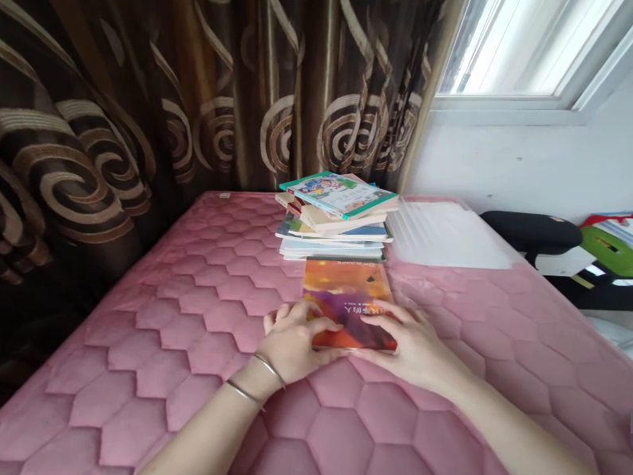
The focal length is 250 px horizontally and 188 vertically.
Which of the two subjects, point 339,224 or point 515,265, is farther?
point 515,265

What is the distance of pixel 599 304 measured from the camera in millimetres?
1236

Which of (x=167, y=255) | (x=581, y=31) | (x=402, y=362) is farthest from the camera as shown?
(x=581, y=31)

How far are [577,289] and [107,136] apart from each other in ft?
5.83

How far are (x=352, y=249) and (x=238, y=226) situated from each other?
0.989ft

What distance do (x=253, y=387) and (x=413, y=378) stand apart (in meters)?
0.18

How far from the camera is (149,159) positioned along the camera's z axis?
1.644 feet

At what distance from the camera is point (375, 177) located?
793mm

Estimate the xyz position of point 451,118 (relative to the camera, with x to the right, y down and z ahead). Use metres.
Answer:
(0.418, -0.493, 0.757)

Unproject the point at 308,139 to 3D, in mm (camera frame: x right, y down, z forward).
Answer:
(-25, -378, 689)

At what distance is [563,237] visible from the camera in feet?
2.98

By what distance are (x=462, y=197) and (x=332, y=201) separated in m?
0.76

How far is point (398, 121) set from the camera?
622mm

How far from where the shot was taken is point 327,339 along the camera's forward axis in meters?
0.38

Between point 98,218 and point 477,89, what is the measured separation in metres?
1.46

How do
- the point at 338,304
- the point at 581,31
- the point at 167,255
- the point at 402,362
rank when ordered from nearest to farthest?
the point at 402,362, the point at 338,304, the point at 167,255, the point at 581,31

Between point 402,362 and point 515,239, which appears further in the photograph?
point 515,239

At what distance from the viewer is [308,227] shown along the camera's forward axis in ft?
1.65

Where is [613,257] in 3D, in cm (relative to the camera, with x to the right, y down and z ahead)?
(124.3, 10.1, 114.5)

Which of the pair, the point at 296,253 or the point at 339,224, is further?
the point at 296,253

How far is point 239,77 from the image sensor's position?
1.787 feet

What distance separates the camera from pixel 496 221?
2.976ft

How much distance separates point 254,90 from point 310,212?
0.45 m
